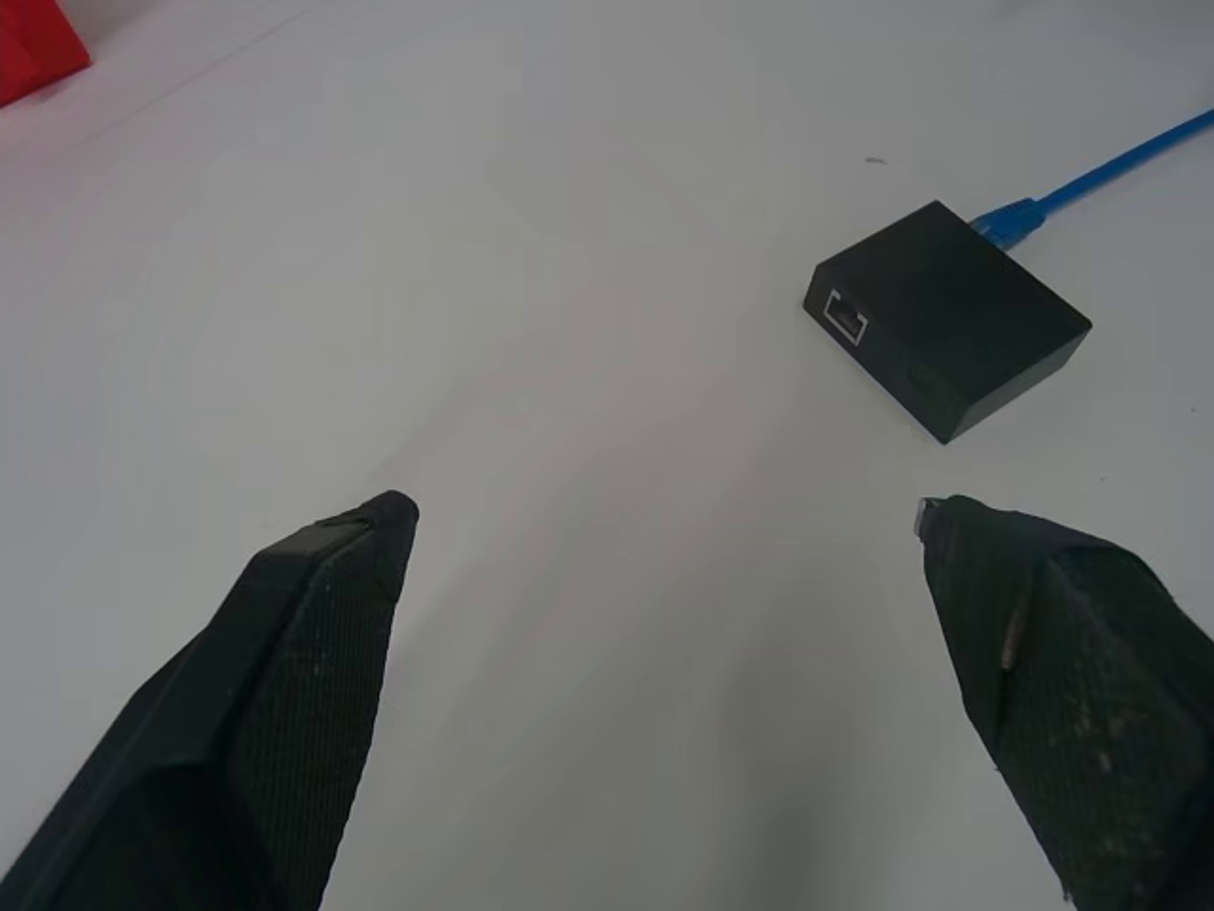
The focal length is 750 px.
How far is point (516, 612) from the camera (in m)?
0.166
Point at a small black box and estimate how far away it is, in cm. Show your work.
Position in the image: (924, 302)
Endpoints: (867, 240), (1023, 389)
Span in pixels = sqrt((1023 - 867)^2 + (389 - 240)^2) = 216 px
Physical span: about 5.6 cm
Distance from the camera = focal length * physical span / span in pixels = 750 * 5.6 / 216 = 19.4 cm
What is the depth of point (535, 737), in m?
0.145
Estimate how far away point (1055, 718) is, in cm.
7.1
